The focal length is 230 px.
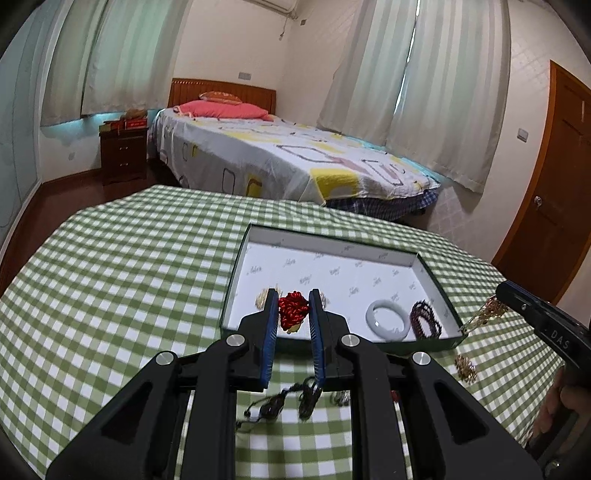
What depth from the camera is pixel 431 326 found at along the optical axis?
0.962ft

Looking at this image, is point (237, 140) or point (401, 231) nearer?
point (401, 231)

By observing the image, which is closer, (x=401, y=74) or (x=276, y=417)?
(x=276, y=417)

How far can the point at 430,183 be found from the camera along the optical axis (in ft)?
4.760

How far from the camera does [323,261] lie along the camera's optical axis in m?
0.388

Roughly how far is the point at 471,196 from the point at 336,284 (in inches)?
67.19

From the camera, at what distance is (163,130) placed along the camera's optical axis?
1510 mm

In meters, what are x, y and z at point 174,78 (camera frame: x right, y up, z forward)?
(-1.202, 1.610, 1.657)

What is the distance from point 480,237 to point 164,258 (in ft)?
6.484

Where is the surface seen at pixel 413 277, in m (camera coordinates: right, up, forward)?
(0.230, -0.073, 0.404)

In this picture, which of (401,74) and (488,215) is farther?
(401,74)

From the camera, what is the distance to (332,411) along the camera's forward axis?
179 millimetres

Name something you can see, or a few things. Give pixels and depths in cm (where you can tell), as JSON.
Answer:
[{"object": "open tray", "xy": [431, 277], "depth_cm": 36.4}, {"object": "dark necklace", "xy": [279, 404]}, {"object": "white bangle", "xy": [388, 320]}, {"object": "red knotted cord ornament", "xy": [293, 310]}]

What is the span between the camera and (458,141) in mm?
1292

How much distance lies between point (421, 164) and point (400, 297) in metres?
1.603

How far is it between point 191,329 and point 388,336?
0.805 feet

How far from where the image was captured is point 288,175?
0.663 metres

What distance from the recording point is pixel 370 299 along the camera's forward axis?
33.0cm
